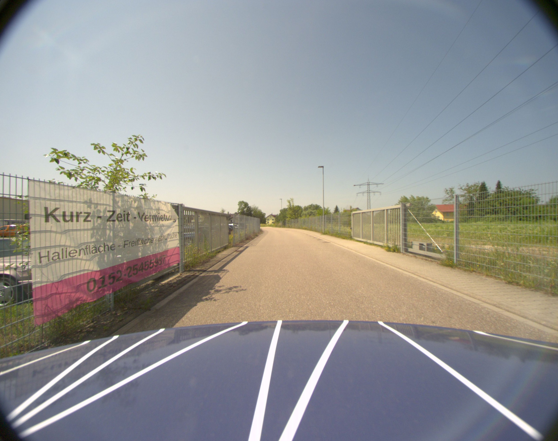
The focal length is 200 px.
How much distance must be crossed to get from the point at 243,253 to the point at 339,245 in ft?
19.1

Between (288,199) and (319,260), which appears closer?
(319,260)

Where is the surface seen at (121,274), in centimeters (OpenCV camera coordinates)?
(-296, 95, 365)

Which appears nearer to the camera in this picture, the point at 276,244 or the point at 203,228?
the point at 203,228

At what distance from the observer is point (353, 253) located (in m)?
9.47

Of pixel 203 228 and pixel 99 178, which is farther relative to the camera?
pixel 203 228

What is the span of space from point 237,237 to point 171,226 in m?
8.43

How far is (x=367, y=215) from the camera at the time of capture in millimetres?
12069

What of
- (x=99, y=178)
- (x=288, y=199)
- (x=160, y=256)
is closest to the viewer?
(x=99, y=178)

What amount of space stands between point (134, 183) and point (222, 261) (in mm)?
4919

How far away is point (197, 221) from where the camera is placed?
7.70m

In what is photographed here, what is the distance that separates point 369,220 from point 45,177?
41.1 ft

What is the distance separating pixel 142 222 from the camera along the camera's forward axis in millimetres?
4213

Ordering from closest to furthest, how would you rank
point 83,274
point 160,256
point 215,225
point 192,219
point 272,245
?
point 83,274 → point 160,256 → point 192,219 → point 215,225 → point 272,245

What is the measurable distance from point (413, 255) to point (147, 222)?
8.90 metres

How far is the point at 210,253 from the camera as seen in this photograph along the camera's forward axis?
8.96m

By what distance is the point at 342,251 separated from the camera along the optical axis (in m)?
10.1

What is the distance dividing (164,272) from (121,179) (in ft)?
7.86

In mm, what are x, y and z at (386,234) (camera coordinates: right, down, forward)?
(5148, 574, 9503)

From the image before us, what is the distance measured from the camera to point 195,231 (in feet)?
24.8

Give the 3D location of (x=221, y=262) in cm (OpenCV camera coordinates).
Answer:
(-249, 167, 833)

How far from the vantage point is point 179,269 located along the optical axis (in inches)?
228

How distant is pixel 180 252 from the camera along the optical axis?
5814 mm
